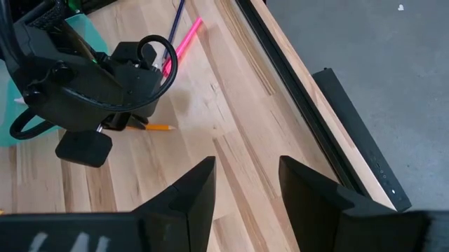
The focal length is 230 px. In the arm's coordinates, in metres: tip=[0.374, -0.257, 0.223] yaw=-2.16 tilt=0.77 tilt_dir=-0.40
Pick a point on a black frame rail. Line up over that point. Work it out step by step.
Black frame rail: pixel (309, 112)
Going straight down, the gripper lands at: (266, 201)
Offset right in the image ≈ 0.073 m
Offset up in the image ≈ 0.128 m
Image right, in the arm's axes = (cos(yaw), sin(yaw)) = (cos(-2.16), sin(-2.16)) = (-0.556, -0.831)
Image up, in the arm's axes = (-sin(yaw), cos(yaw)) = (0.831, -0.556)
Move = offset right · image right + offset up · image up = 0.073 · (-0.556, -0.831) + 0.128 · (0.831, -0.556) = (0.066, -0.132) m
Target = tip + move = (0.374, -0.257) + (0.066, -0.132) = (0.440, -0.389) m
Length of the move = √(0.066² + (-0.132)²) = 0.148 m
Already lined up (within 0.02 m)? 0.148 ≥ 0.02, so no
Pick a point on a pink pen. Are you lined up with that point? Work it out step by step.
Pink pen: pixel (188, 38)
Going straight down, the gripper lands at: (266, 201)
Offset right in the image ≈ -0.128 m
Offset up in the image ≈ 0.298 m
Image right, in the arm's axes = (cos(yaw), sin(yaw)) = (cos(-2.16), sin(-2.16)) = (-0.556, -0.831)
Image up, in the arm's axes = (-sin(yaw), cos(yaw)) = (0.831, -0.556)
Move = offset right · image right + offset up · image up = -0.128 · (-0.556, -0.831) + 0.298 · (0.831, -0.556) = (0.319, -0.059) m
Target = tip + move = (0.374, -0.257) + (0.319, -0.059) = (0.693, -0.316) m
Length of the move = √(0.319² + (-0.059)²) = 0.324 m
Lined up (within 0.02 m)? 0.324 ≥ 0.02, so no
